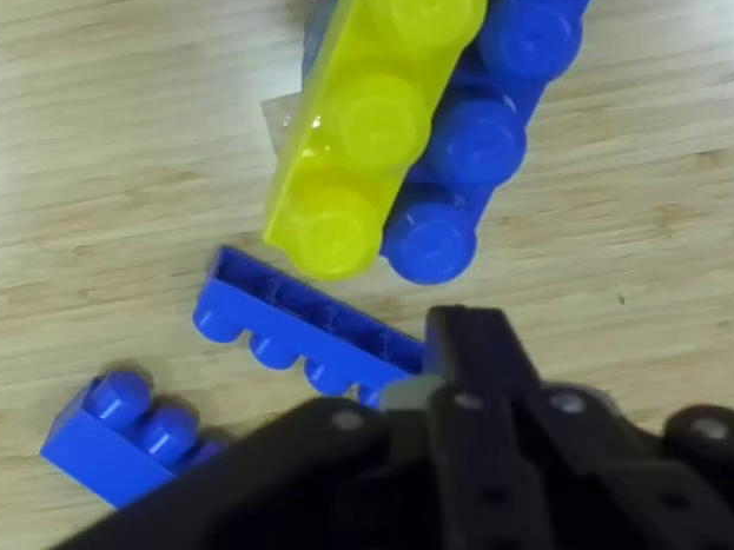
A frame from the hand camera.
Operator: What's the 3D distance the surface at column 594, row 246 to the surface at column 273, row 470, in cm? Return JSON.
Robot: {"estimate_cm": 35.3}
Operator: If you stretched a string from the surface at column 84, row 396 straight to the surface at column 87, row 42, how long would it be, in cm? Return JSON.
Robot: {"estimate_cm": 18.2}
Operator: Between the surface at column 213, row 73 and the surface at column 190, row 4, how far is it, in cm? Return JSON.
Robot: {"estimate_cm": 3.2}
Operator: How far is the surface at column 87, row 42 from me, looking through this camera, in cm? Return JSON.
Robot: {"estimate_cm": 38.1}
